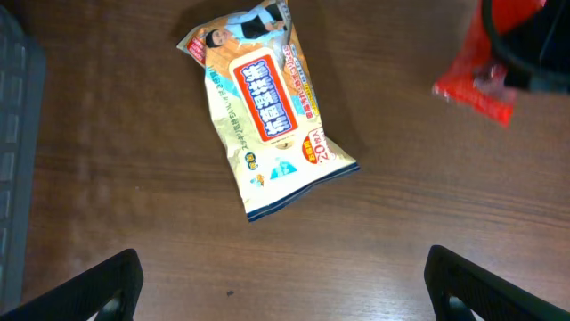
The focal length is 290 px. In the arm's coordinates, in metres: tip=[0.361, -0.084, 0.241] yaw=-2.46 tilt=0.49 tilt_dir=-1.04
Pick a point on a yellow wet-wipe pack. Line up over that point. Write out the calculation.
Yellow wet-wipe pack: pixel (283, 157)
Going straight down, the gripper lands at: (268, 196)
Gap right in the image ≈ 0.017 m
Gap up in the image ≈ 0.044 m
Image right, in the arm's axes = (cos(yaw), sin(yaw)) = (cos(-2.46), sin(-2.46)) = (-0.777, -0.630)
Image up, in the arm's axes = (-sin(yaw), cos(yaw)) = (0.630, -0.777)
Move = gap right × image right + gap up × image up = 0.017 × (-0.777, -0.630) + 0.044 × (0.630, -0.777) = (0.015, -0.045) m
Goal = tip + move = (0.361, -0.084) + (0.015, -0.045) = (0.376, -0.129) m
Length of the move = √(0.015² + (-0.045)²) = 0.047 m
Lined up to begin with (within 0.02 m)? 0.047 ≥ 0.02, so no
